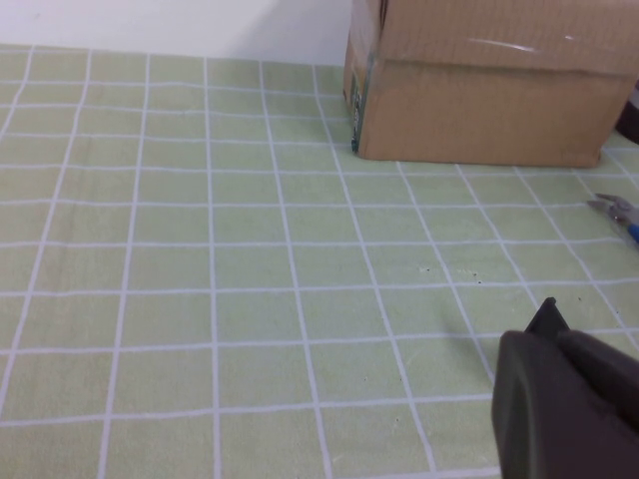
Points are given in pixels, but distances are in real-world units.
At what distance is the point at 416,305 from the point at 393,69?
6.68 inches

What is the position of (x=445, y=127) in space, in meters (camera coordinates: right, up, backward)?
(0.098, 0.095, -0.457)

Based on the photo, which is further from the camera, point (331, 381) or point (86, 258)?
point (86, 258)

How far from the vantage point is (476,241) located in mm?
415

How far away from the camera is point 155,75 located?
541 mm

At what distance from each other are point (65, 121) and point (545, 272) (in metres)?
0.370

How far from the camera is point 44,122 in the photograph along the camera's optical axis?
1.537ft

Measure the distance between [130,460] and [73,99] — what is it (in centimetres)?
33.3

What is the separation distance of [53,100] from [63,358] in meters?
0.268

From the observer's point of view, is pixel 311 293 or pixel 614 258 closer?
pixel 311 293

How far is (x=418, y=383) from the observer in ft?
1.057

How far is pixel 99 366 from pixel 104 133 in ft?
0.731

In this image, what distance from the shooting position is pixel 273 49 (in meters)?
0.570

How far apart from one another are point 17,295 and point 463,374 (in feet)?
0.818

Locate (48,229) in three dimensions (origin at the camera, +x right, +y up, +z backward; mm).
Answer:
(-167, 15, -382)

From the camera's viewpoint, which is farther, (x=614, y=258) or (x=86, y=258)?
(x=614, y=258)

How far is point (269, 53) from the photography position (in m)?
0.572

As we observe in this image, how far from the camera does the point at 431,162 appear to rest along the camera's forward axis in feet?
1.579

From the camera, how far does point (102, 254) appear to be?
1.214ft

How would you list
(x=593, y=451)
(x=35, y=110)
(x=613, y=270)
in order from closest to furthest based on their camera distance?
(x=593, y=451) → (x=613, y=270) → (x=35, y=110)

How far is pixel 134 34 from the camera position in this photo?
0.551m

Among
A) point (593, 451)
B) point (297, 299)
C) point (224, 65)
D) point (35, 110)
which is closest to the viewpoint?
point (593, 451)

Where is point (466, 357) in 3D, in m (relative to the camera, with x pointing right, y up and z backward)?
(0.084, -0.058, -0.339)
